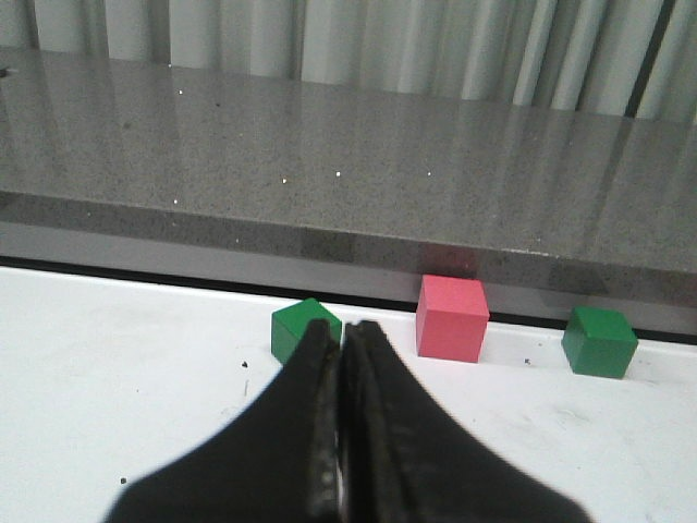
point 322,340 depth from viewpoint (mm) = 107
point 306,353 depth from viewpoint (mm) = 100
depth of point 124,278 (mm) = 609
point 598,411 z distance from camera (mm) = 492
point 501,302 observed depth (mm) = 582
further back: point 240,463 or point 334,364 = point 334,364
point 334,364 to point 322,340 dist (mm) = 5
